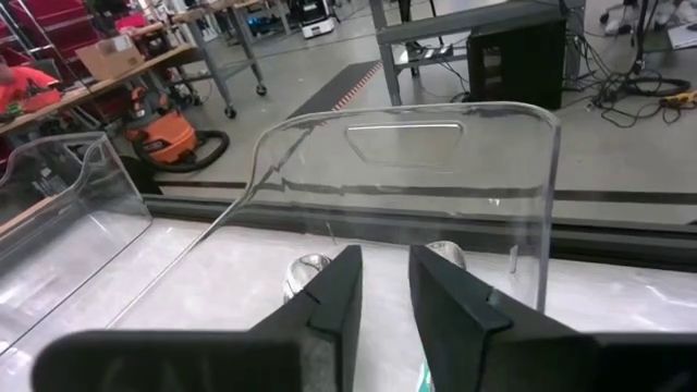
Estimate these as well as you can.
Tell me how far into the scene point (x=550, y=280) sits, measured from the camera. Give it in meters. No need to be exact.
0.21 m
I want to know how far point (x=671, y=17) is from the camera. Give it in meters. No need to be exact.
2.31 m
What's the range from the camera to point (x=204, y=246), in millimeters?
336 mm
